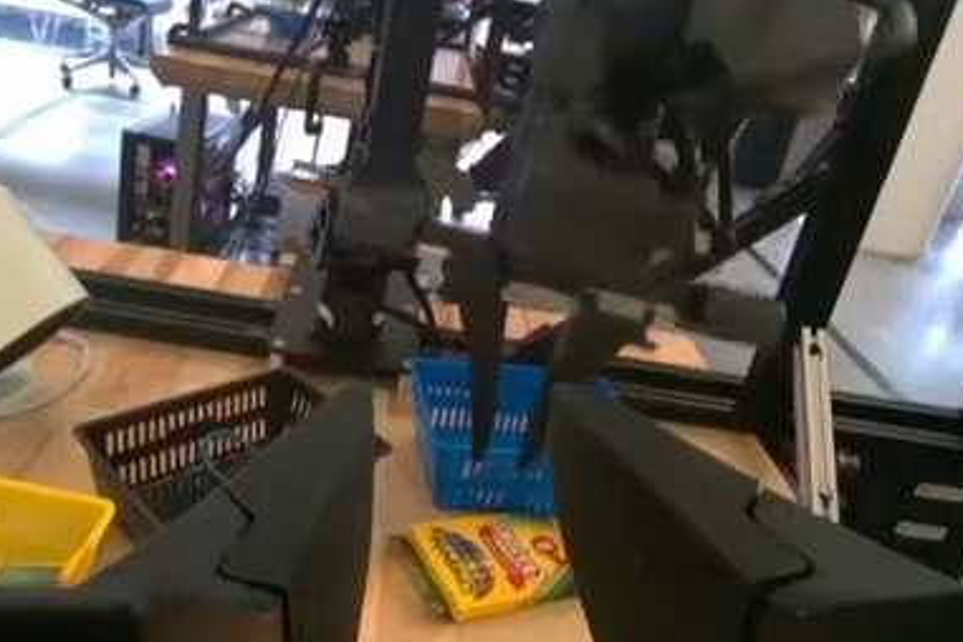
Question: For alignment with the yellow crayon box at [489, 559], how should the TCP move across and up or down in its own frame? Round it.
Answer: Right: 0.04 m, then down: 0.27 m.

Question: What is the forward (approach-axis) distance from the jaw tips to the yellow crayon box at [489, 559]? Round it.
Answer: 0.30 m.

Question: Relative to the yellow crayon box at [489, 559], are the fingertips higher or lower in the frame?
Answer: Higher.

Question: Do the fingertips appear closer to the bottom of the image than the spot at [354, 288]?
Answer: Yes.

